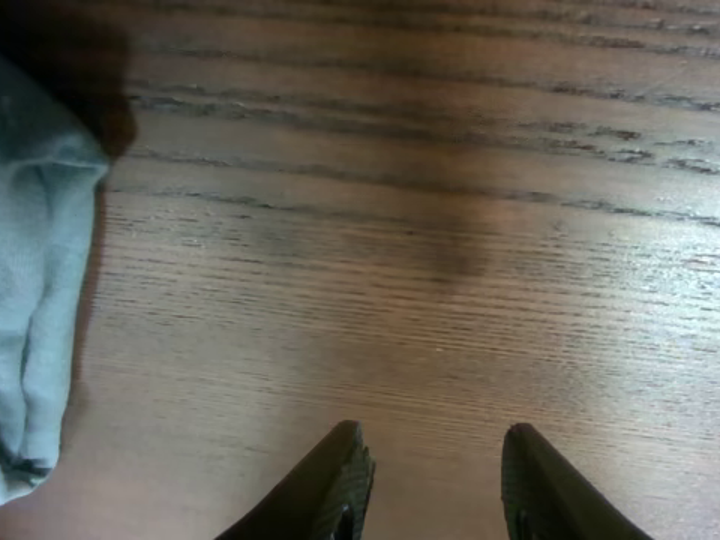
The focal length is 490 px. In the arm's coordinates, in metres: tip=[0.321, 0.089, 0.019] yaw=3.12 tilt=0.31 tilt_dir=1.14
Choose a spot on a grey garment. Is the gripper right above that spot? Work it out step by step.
Grey garment: at (32, 162)
Spot straight below the gripper: (447, 333)
Error right in the image ≈ -0.077 m
Error up in the image ≈ 0.045 m
Image right, in the arm's axes = (cos(yaw), sin(yaw)) = (cos(3.12), sin(3.12)) = (-1.000, 0.022)
Image up, in the arm's axes = (-sin(yaw), cos(yaw)) = (-0.022, -1.000)
Move = error right × image right + error up × image up = -0.077 × (-1.000, 0.022) + 0.045 × (-0.022, -1.000) = (0.076, -0.047) m
New position = tip + move = (0.321, 0.089) + (0.076, -0.047) = (0.397, 0.042) m
Length of the move = √(0.076² + (-0.047)²) = 0.089 m
Lined up (within 0.02 m)? 0.089 ≥ 0.02, so no
